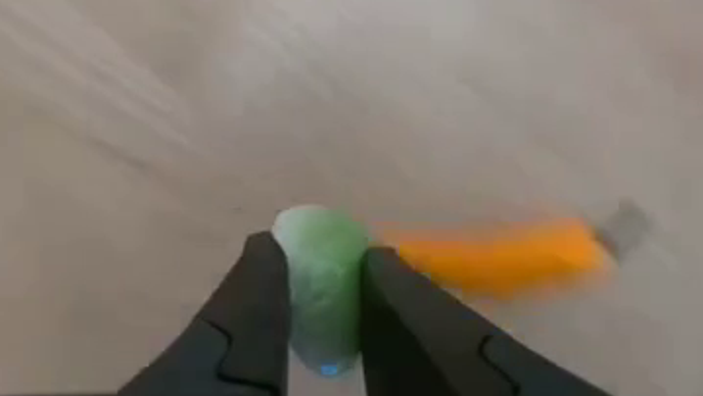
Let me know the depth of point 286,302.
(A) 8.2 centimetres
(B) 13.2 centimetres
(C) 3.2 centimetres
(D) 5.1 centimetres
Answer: (A)
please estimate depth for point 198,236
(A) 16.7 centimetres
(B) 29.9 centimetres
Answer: (A)
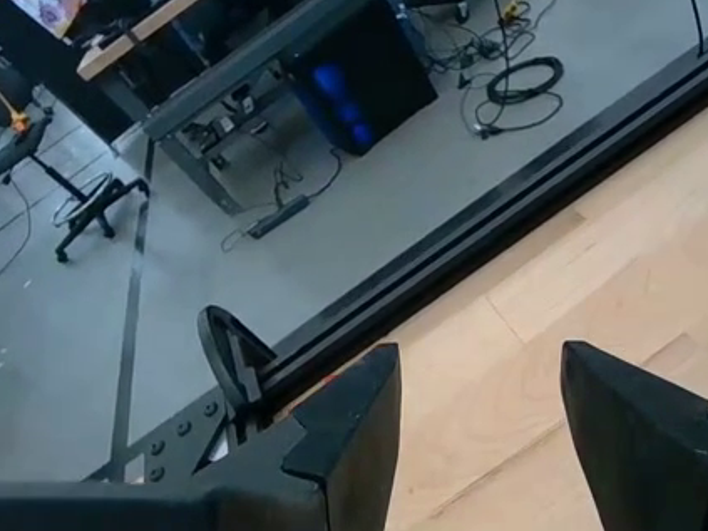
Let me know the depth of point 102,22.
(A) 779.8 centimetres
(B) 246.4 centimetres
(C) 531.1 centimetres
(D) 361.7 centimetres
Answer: (B)
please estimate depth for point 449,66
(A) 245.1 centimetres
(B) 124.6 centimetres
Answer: (A)
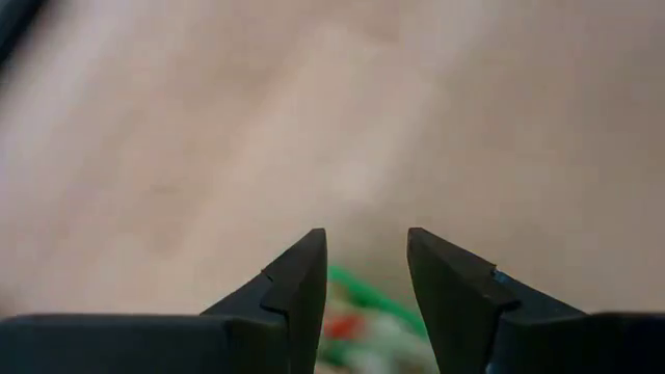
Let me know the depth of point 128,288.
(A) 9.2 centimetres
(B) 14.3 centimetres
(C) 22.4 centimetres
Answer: (C)
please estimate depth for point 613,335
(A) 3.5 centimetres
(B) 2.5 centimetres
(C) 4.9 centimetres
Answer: (A)
